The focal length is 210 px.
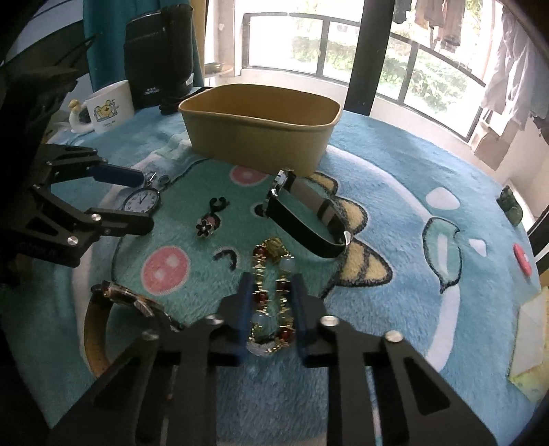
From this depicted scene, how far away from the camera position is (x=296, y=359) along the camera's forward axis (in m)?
0.095

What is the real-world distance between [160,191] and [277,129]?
116 millimetres

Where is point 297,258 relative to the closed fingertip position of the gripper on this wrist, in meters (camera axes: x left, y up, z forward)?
(-0.015, 0.017, 0.005)

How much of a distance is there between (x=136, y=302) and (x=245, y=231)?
0.287 feet

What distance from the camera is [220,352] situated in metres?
0.062

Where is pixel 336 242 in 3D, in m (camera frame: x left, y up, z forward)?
(-0.043, -0.010, 0.138)

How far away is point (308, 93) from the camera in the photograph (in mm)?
206

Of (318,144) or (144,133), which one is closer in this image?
(318,144)

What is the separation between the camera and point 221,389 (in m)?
0.082

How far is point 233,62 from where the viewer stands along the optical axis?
146.5 centimetres

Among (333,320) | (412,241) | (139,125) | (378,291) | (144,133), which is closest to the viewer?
(333,320)

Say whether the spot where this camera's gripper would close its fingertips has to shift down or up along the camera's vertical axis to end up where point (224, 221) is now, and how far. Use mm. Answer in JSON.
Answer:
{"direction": "up", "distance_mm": 41}

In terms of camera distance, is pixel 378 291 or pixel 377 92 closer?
pixel 378 291

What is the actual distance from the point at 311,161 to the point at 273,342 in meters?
0.142

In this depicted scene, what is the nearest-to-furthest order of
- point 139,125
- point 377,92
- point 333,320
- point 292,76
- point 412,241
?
point 333,320, point 412,241, point 139,125, point 377,92, point 292,76

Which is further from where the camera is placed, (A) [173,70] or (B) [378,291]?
(A) [173,70]

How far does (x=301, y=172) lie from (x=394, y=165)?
126mm

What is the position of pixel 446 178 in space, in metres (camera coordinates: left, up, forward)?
(-0.237, 0.067, 0.209)

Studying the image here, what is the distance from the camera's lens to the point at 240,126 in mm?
153

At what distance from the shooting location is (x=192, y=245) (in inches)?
5.43

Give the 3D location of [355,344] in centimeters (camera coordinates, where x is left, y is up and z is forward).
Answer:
(-2.9, -4.1, 6.2)

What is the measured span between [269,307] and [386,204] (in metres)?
0.136

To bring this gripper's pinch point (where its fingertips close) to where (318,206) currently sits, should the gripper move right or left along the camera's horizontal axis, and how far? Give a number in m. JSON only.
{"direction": "right", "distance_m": 0.032}

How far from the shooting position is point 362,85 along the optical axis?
1.163 feet

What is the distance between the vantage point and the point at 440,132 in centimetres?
117.9

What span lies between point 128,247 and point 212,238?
0.069m

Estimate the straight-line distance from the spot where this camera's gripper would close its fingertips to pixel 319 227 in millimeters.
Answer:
54
